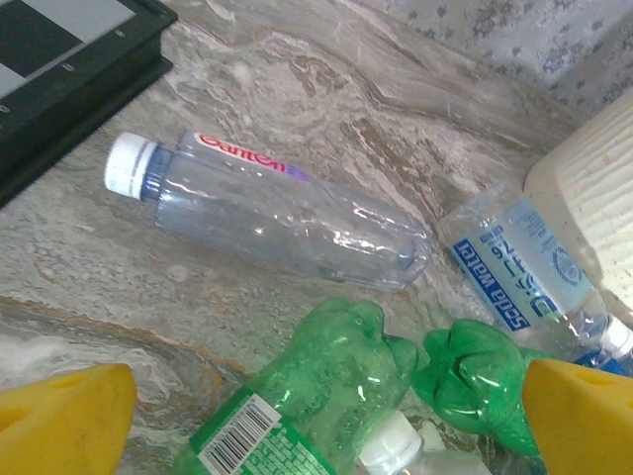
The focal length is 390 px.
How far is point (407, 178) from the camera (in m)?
0.325
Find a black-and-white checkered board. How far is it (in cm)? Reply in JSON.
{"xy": [43, 32], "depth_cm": 20.0}
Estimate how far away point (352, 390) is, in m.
0.166
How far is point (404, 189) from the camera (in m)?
0.318
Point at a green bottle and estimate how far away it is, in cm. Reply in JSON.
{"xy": [471, 381], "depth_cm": 20.0}
